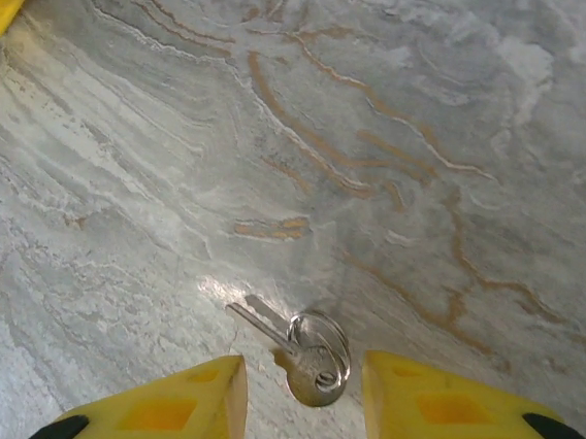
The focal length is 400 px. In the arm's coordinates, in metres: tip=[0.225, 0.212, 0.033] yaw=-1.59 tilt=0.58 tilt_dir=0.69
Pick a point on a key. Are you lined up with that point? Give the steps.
Key: at (302, 357)
Spot straight below the gripper: (331, 348)
Gap right in the image ≈ -0.008 m
Gap up in the image ≈ -0.004 m
Image right, in the arm's axes = (cos(yaw), sin(yaw)) = (cos(-1.59), sin(-1.59)) = (-0.019, -1.000)
Image up, in the arm's axes = (-sin(yaw), cos(yaw)) = (1.000, -0.019)
Move = gap right × image right + gap up × image up = -0.008 × (-0.019, -1.000) + (-0.004) × (1.000, -0.019) = (-0.004, 0.008) m
Goal = tip + move = (0.225, 0.212) + (-0.004, 0.008) = (0.221, 0.220) m
Distance to move = √((-0.004)² + 0.008²) = 0.009 m
Lined up (within 0.02 m)? 0.009 < 0.02, so yes
